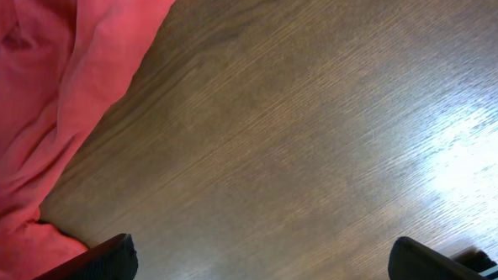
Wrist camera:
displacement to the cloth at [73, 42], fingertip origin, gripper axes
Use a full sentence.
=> The end effector reaches the cloth at [73, 42] with its fingertips after moving 190 mm to the left, 56 mm up and 217 mm forward.
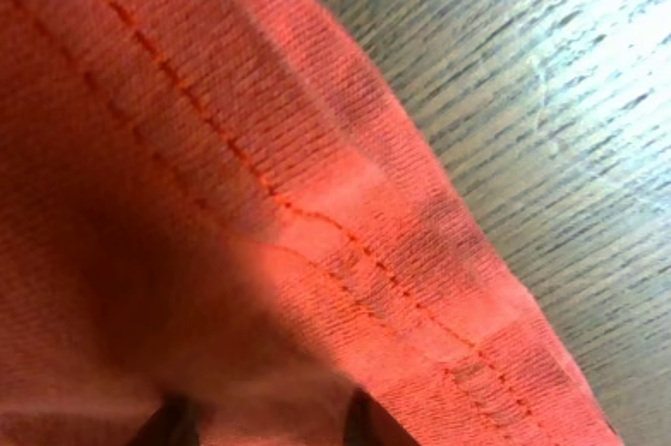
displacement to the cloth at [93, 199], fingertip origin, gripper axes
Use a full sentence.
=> The end effector reaches the cloth at [93, 199] with its fingertips after moving 21 mm to the left, 45 mm up and 9 mm back.
